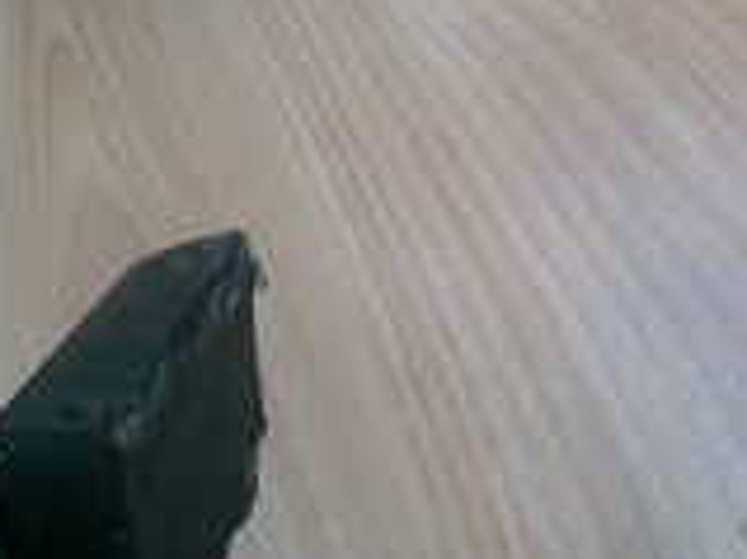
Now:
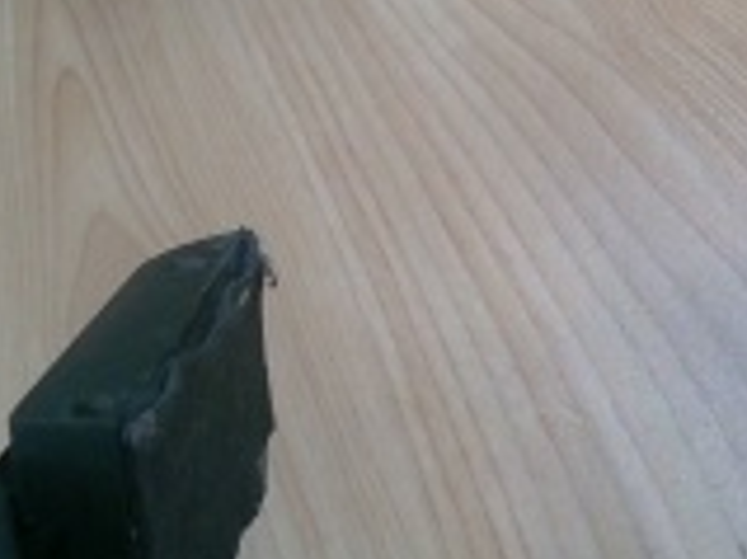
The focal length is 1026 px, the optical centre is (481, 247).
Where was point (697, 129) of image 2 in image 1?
[699, 103]
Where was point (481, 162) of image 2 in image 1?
[479, 136]
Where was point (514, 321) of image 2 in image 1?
[512, 297]
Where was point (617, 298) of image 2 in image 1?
[617, 273]
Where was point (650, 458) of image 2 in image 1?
[650, 435]
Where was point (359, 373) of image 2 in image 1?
[355, 349]
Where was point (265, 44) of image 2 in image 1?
[259, 16]
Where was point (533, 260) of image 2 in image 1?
[531, 235]
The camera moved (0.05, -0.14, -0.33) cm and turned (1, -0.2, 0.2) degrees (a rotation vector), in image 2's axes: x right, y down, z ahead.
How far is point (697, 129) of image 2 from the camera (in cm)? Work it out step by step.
Match in image 1: (699, 103)
Lens distortion: small
With the camera's turn undone = (699, 103) rotated by (-1, 0.2, -0.2) degrees = (702, 120)
Shift in y = 120 - 129 = -9 px, too small to triangulate
Depth: about 22.9 cm
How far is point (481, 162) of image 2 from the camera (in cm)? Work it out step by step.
Match in image 1: (479, 136)
Lens distortion: small
With the camera's turn undone = (479, 136) rotated by (-1, 0.2, -0.2) degrees = (482, 154)
Shift in y = 154 - 162 = -8 px, too small to triangulate
Depth: about 23.6 cm
